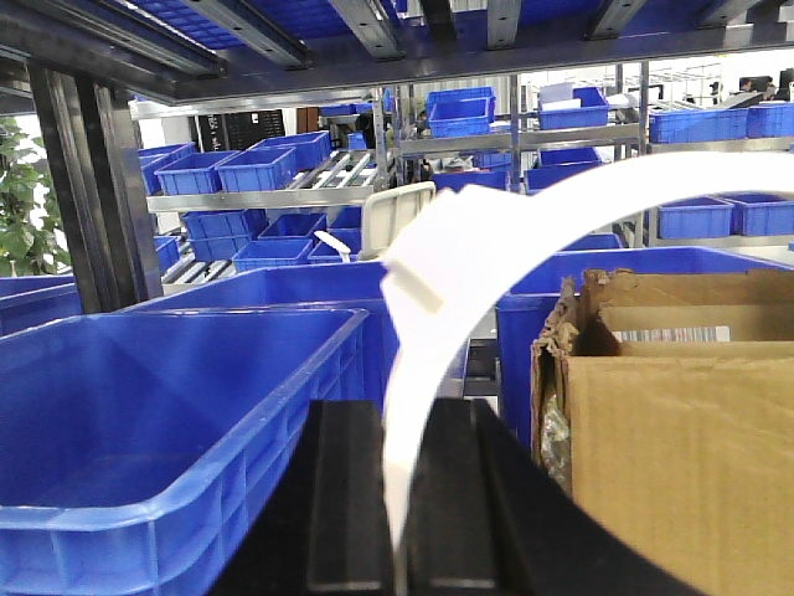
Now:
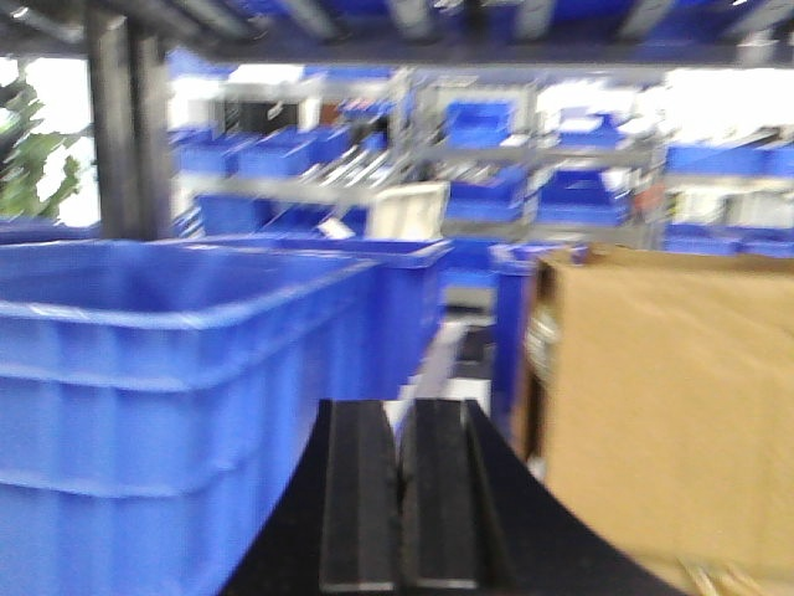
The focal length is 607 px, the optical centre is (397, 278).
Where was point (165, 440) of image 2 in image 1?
out of view
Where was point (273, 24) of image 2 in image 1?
[235, 57]
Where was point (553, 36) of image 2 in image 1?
[526, 39]
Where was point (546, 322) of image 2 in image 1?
[553, 415]
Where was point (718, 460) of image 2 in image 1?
[759, 558]
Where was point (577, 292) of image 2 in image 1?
[585, 386]
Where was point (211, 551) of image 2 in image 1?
out of view
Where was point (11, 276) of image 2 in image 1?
out of view
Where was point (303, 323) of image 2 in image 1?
[289, 431]
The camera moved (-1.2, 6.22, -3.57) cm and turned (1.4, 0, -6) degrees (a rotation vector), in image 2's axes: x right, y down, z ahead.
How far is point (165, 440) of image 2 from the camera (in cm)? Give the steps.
In image 1: out of view, so can't triangulate
Depth ≈ 26.8 cm
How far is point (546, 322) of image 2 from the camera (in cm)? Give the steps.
In image 1: (553, 415)
Lens distortion: small
Without the rotation = (553, 415) rotated by (-1.4, 0, 6) degrees = (538, 446)
Disparity in y = 446 - 322 = 124 px
Pixels from centre = 446 - 278 = 168 px
Depth = (focal length · move down - pixels from centre · move ahead) / disparity = (607 · 6.22 - 168 · (-3.57)) / 124 = (3775.54 - (-599.76)) / 124 = 4375.3 / 124 = 35.3 cm
